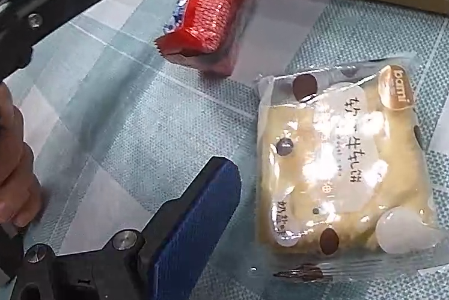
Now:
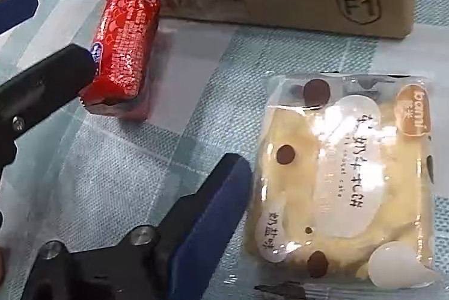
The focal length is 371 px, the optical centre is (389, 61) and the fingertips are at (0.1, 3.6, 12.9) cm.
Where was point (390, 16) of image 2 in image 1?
out of view
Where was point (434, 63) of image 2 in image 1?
out of view
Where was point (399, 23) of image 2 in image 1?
out of view
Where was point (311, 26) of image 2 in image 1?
[409, 3]
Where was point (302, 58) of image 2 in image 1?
[398, 33]
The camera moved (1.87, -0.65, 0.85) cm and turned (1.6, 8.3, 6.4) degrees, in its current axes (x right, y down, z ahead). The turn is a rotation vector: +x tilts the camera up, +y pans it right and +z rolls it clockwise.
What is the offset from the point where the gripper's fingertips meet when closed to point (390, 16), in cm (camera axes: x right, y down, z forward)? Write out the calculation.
In image 1: out of view, so can't triangulate
Depth ≈ 16.3 cm
Right of the camera = (x - centre x) * depth / focal length = (390 - 389) * 16.3 / 371 = 0.0 cm
Down from the camera = (y - centre y) * depth / focal length = (16 - 61) * 16.3 / 371 = -2.0 cm
Offset = (right, down, depth) - fingertips = (0.0, -2.0, 16.3) - (0.1, 3.6, 12.9) = (-0.1, -5.6, 3.4) cm
Would the fingertips close on that exact spot? no
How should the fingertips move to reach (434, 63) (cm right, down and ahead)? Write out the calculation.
In image 1: out of view, so can't triangulate
Depth ≈ 16.8 cm
Right of the camera = (x - centre x) * depth / focal length = (434 - 389) * 16.8 / 371 = 2.0 cm
Down from the camera = (y - centre y) * depth / focal length = (63 - 61) * 16.8 / 371 = 0.1 cm
Offset = (right, down, depth) - fingertips = (2.0, 0.1, 16.8) - (0.1, 3.6, 12.9) = (1.9, -3.5, 3.9) cm
Would the fingertips close on that exact spot? no
